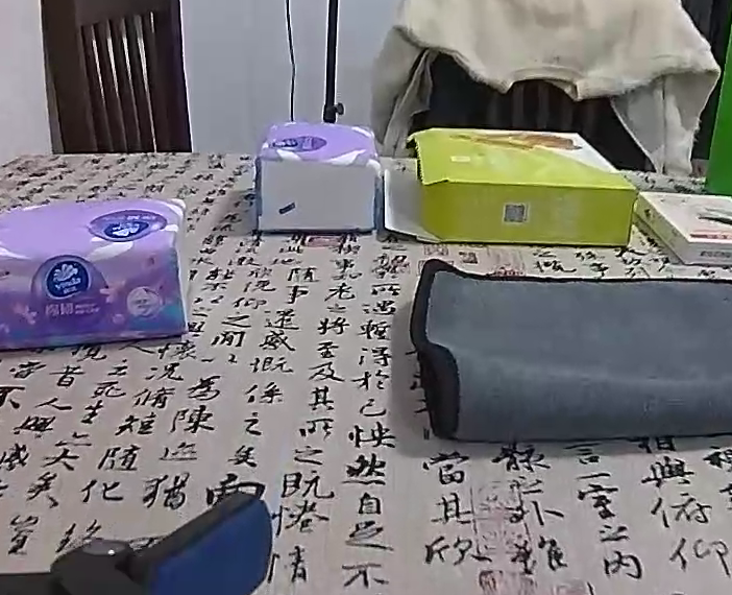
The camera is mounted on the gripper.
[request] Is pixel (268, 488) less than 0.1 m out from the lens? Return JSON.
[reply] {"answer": false}
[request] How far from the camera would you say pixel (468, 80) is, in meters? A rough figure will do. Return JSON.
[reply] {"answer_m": 1.46}
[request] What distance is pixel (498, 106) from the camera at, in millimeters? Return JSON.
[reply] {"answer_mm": 1495}
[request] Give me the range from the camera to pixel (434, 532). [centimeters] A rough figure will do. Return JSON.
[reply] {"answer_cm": 30}
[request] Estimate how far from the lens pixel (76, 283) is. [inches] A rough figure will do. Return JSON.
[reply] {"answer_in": 16}
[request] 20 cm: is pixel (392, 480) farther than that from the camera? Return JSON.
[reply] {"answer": true}
